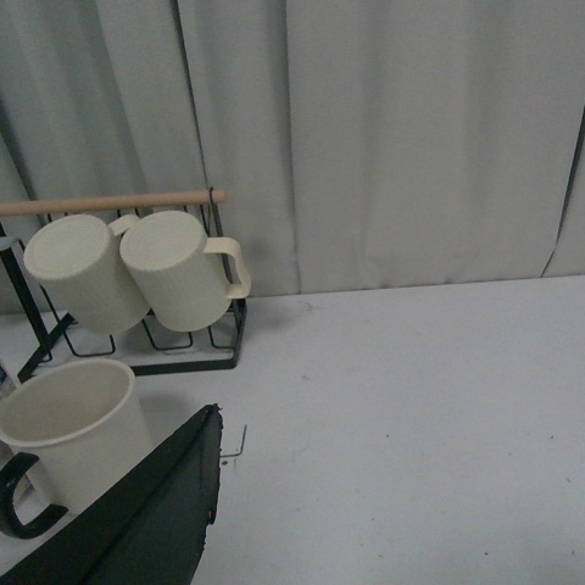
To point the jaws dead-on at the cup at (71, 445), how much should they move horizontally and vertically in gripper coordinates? 20.4 centimeters to the left / 18.0 centimeters down
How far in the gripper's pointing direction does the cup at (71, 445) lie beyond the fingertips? around 15.6 centimeters
